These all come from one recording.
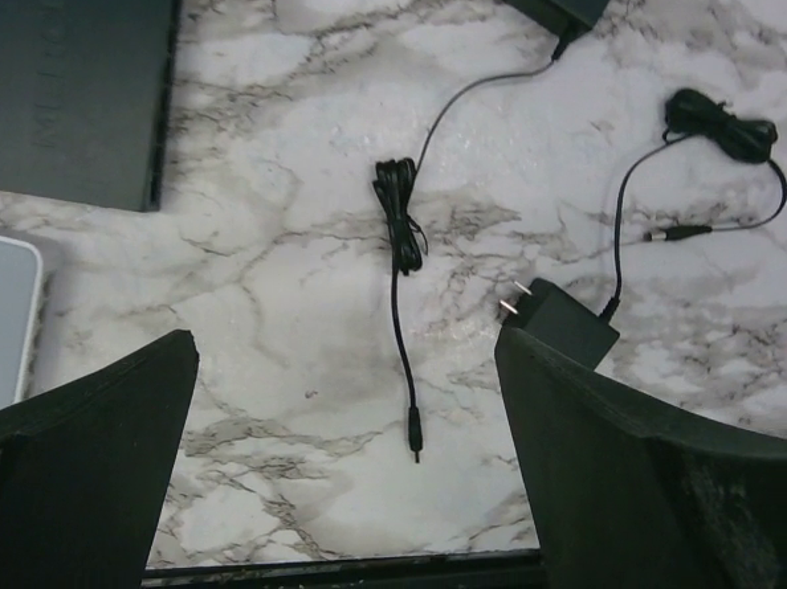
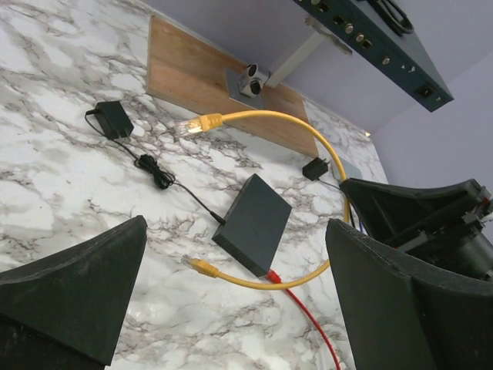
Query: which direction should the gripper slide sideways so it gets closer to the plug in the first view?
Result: right
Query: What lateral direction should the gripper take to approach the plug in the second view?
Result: left
